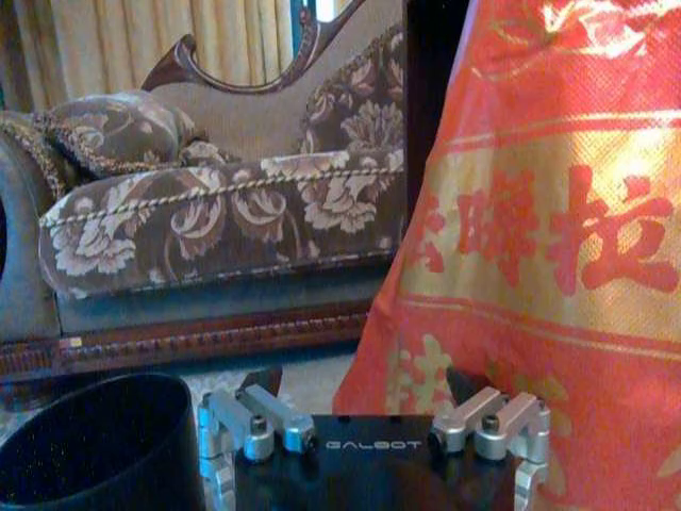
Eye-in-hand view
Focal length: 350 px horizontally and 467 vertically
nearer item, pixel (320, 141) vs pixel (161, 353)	pixel (161, 353)
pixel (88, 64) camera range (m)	2.15
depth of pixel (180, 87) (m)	1.65
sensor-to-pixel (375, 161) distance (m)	0.91
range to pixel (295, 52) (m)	2.23
